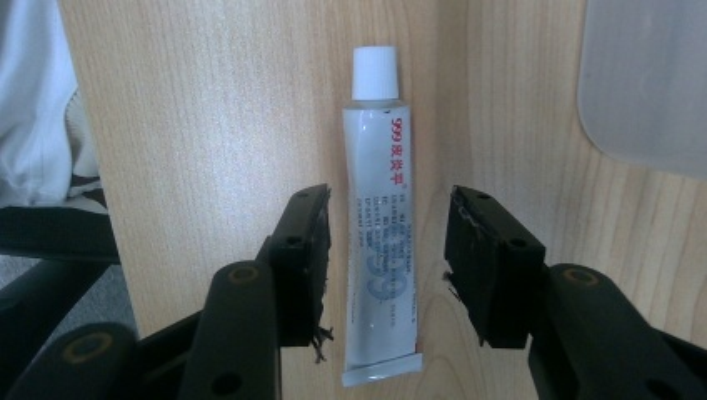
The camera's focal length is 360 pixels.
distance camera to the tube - 124 mm
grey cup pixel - not found
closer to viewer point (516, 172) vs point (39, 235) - point (516, 172)
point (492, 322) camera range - 77 mm
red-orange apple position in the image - no red-orange apple visible
